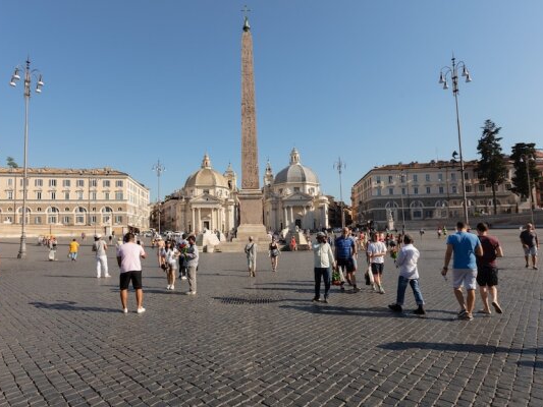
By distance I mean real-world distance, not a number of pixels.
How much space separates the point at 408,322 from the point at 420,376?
88.0 inches

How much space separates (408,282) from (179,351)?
3970 millimetres

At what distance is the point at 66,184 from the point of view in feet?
235

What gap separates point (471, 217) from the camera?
58.2 meters

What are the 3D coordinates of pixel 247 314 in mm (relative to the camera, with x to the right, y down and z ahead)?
(-416, 1889, 6617)

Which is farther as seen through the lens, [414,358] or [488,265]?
[488,265]

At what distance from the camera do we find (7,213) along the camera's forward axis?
67788 millimetres

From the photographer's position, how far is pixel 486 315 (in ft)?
20.2

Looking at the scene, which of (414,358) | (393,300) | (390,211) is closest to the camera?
(414,358)

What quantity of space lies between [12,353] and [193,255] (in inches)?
173

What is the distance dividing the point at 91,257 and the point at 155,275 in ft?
37.2

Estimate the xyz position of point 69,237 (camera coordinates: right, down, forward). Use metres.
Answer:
(-26.45, 4.48, 50.73)

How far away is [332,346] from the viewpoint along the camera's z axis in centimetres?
477

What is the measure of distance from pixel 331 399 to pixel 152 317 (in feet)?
13.1

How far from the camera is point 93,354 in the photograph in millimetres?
4571

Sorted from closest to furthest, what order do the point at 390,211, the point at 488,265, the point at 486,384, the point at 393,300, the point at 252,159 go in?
1. the point at 486,384
2. the point at 488,265
3. the point at 393,300
4. the point at 252,159
5. the point at 390,211

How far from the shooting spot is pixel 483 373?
3840 millimetres

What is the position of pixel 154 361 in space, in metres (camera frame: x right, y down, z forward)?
(-1.30, 1.75, 4.30)

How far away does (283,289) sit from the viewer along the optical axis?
9477 mm

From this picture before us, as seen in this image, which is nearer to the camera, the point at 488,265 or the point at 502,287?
the point at 488,265

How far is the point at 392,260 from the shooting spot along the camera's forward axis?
17.1 metres

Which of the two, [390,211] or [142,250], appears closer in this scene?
[142,250]

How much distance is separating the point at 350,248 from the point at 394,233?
143ft
